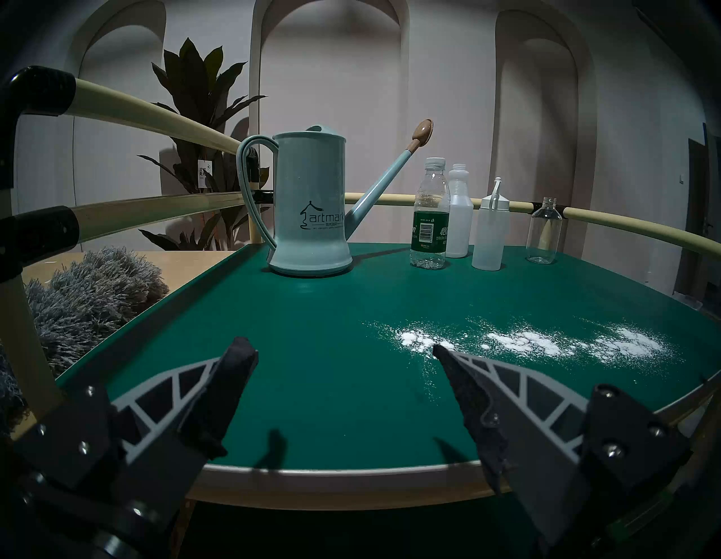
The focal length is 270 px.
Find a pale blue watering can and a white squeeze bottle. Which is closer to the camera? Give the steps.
Pale blue watering can: at (309, 245), depth ≈ 40.3 cm
White squeeze bottle: at (494, 216), depth ≈ 44.9 cm
Comparison: 40.3 < 44.9
Closer to the camera: pale blue watering can
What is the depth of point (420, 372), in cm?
20.3
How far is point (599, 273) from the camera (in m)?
0.484
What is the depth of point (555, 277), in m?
0.450
